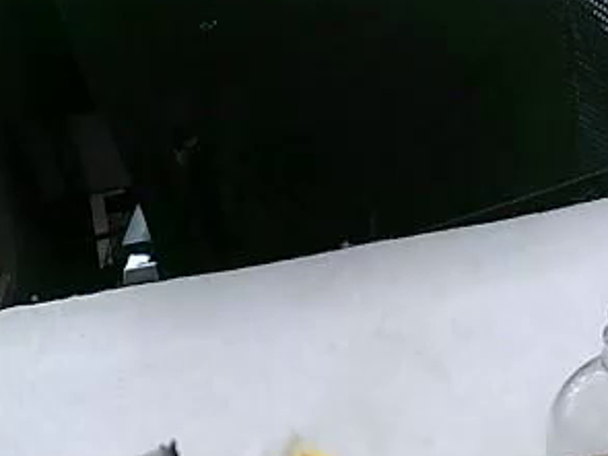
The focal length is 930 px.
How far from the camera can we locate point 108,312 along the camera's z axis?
1.475 feet

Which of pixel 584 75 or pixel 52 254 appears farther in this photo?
pixel 52 254

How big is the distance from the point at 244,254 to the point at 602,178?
26.3cm

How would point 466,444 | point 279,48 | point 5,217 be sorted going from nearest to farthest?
point 466,444
point 279,48
point 5,217

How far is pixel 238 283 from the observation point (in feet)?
1.496

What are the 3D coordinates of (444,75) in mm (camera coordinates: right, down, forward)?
(88, -96, 602)

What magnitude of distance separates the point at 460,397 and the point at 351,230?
0.336 metres

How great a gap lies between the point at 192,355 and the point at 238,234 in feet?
0.945

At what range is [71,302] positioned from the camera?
1.527 feet

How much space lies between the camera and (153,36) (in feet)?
1.891

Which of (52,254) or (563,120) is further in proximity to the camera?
(52,254)

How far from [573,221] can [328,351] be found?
14.5cm

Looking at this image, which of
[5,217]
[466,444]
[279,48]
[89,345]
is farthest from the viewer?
[5,217]

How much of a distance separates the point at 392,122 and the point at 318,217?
94 mm

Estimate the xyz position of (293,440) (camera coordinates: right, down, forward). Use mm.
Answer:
(-4, 80, 347)

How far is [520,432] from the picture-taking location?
1.096ft

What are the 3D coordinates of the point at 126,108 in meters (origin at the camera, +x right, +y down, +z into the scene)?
(-0.119, -0.080, 0.626)

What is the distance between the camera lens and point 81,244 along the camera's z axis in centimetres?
197.3

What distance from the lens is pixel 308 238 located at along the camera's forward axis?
27.15 inches

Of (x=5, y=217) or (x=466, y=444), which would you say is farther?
(x=5, y=217)

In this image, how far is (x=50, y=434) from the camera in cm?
37.2

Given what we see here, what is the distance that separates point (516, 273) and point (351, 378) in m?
0.100

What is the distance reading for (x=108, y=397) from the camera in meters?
0.388
